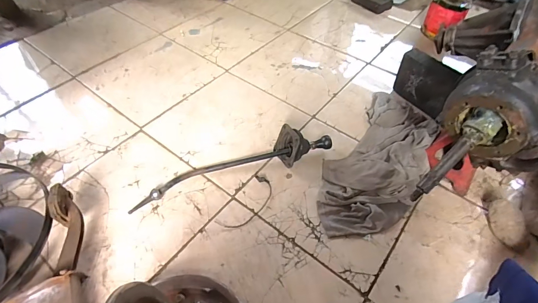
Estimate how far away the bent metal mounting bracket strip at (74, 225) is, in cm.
69.4
